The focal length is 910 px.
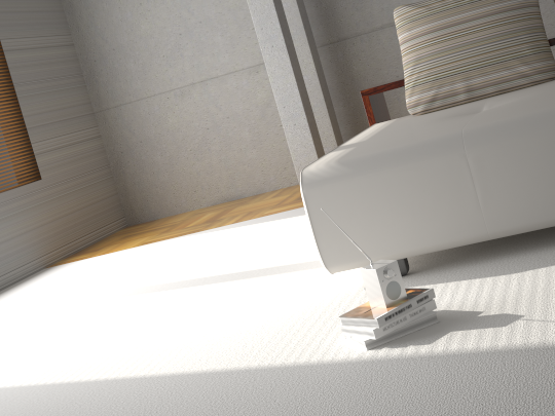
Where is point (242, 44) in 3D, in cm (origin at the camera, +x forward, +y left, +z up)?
(777, 31, 141)

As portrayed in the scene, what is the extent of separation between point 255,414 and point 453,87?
249cm

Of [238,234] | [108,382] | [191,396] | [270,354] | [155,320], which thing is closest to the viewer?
[191,396]

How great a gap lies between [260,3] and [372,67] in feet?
4.16

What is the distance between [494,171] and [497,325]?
804 mm

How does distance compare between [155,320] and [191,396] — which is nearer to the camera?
[191,396]

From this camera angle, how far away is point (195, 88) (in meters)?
7.99

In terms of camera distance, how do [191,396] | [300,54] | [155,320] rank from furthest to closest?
[300,54]
[155,320]
[191,396]

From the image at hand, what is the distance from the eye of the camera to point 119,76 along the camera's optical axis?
8.19 metres

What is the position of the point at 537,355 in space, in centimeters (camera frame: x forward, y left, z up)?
(243, -69, -39)

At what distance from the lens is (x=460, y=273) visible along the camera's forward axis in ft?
11.3

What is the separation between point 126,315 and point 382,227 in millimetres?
1549

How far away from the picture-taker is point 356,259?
363cm

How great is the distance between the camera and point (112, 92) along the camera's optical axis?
825 cm

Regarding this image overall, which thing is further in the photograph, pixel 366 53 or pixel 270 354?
pixel 366 53

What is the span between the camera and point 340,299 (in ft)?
11.9

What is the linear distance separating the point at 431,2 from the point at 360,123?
279cm

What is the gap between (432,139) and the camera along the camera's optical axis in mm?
3482

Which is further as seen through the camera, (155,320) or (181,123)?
(181,123)

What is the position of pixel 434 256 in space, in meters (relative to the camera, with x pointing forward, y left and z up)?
(3.86, -0.66, -0.20)

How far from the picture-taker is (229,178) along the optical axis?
807 cm

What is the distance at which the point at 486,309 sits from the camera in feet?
9.64

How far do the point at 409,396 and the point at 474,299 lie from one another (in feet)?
2.50
